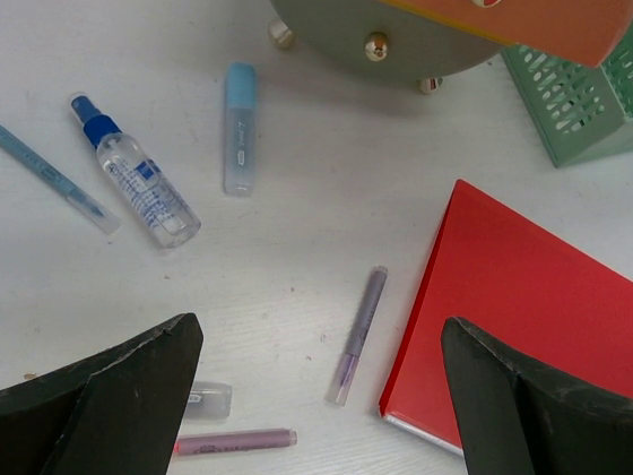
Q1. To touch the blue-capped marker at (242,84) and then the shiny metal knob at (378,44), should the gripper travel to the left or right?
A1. right

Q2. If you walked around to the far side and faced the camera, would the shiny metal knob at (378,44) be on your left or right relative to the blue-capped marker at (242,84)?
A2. left

